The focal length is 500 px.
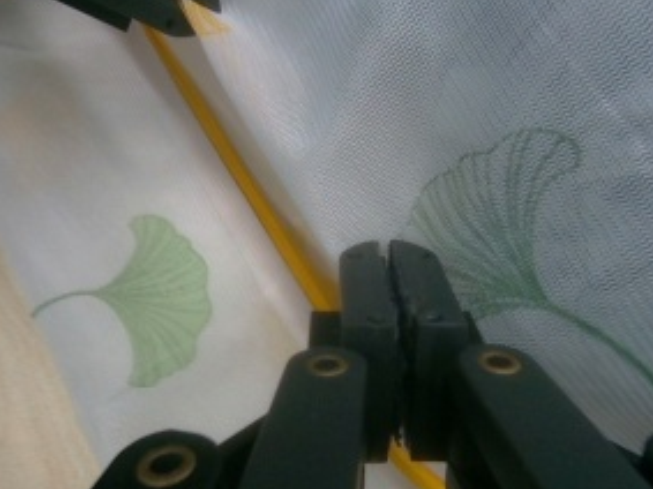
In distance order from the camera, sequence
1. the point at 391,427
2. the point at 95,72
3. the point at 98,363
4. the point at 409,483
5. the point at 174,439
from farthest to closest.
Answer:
the point at 95,72 > the point at 98,363 > the point at 409,483 > the point at 391,427 > the point at 174,439

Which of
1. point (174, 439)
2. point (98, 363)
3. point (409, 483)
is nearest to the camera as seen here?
point (174, 439)

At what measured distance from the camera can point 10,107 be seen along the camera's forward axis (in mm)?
175

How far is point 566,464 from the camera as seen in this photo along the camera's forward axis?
5.2 cm

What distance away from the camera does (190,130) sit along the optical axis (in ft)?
0.554

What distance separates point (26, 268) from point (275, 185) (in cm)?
8.3

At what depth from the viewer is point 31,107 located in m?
0.175

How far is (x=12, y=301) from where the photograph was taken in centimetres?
15.7

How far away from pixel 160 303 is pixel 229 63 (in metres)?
0.081

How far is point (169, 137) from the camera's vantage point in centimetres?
16.9

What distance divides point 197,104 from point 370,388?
0.414 ft

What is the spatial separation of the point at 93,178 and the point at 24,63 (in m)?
0.054

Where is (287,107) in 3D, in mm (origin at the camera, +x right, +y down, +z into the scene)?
(-13, -45, 164)

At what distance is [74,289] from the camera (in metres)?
0.157

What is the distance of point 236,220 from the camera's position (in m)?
0.159

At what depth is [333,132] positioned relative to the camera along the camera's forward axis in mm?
159

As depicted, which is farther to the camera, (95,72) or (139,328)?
(95,72)

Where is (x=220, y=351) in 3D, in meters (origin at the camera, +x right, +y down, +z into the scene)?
(-0.031, 0.032, 0.148)

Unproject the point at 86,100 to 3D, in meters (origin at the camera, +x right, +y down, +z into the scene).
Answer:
(-0.083, -0.050, 0.174)

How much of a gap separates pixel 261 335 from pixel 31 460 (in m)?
0.075

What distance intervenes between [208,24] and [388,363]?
138mm

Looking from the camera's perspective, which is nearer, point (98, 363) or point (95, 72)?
point (98, 363)

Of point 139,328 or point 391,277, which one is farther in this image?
point 139,328
